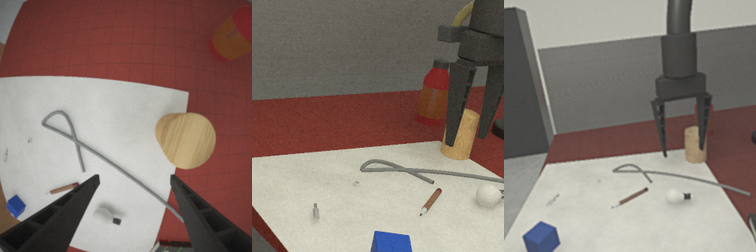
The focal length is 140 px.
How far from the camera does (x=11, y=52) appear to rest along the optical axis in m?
0.20

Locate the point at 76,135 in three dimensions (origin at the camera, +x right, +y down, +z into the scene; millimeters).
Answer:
(-73, 14, 195)

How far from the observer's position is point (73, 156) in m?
0.20

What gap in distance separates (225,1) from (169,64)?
0.708ft

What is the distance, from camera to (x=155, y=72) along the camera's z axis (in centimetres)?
17.5

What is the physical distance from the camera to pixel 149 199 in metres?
0.19

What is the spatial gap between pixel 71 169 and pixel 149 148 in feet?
0.42

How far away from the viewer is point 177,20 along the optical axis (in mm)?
162

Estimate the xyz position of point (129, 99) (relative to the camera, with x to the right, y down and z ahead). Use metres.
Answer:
(0.004, -0.035, 0.181)

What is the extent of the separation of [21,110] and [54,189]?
15.2cm

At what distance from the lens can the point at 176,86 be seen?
17.3cm

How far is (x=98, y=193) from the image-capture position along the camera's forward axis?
0.20m

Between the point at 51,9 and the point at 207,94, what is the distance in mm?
339

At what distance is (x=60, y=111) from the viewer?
0.19 meters

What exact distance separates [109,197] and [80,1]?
1.153 ft

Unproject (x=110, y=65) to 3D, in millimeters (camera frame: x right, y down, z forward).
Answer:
(-24, -85, 181)

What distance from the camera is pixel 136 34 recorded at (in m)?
0.17
